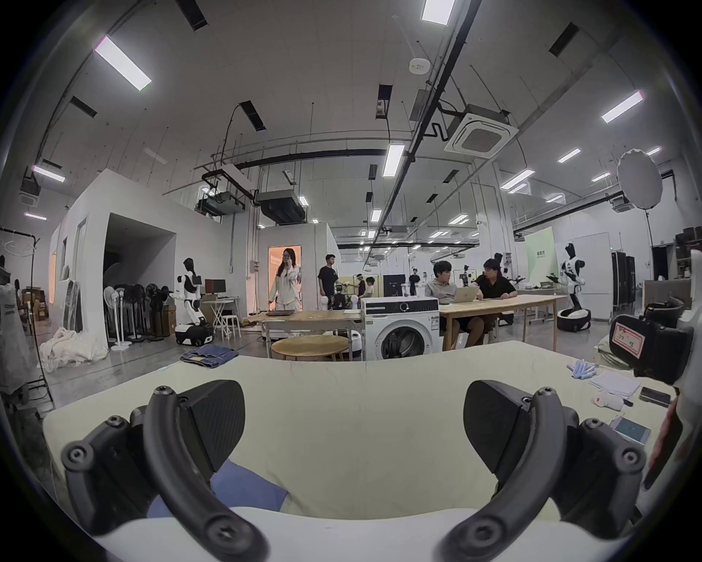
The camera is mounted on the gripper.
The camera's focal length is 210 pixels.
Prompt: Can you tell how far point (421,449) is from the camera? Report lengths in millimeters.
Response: I'd say 354 mm.

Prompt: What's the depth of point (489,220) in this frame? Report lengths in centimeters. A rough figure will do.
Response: 568 cm, roughly.

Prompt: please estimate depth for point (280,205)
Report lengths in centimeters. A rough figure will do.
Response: Approximately 522 cm.

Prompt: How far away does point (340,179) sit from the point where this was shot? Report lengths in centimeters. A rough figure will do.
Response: About 758 cm from the camera.

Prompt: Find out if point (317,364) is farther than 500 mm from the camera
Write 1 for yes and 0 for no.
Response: 1

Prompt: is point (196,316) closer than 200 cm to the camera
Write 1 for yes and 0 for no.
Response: 0

